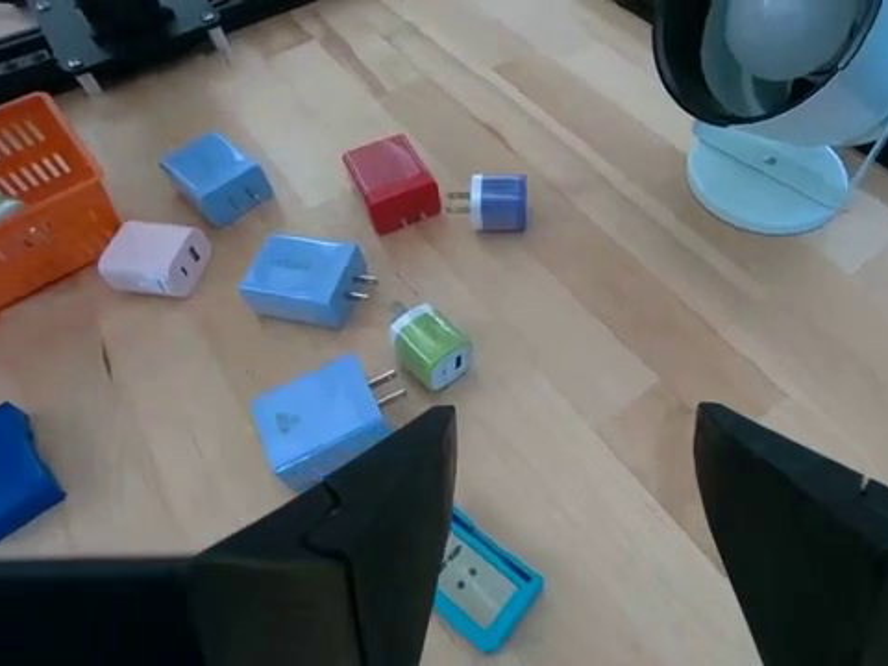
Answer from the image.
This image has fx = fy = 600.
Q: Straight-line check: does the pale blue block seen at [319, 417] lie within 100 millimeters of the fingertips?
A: no
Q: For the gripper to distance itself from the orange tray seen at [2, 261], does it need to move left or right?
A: right
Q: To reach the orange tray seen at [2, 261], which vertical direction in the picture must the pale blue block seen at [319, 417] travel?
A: up
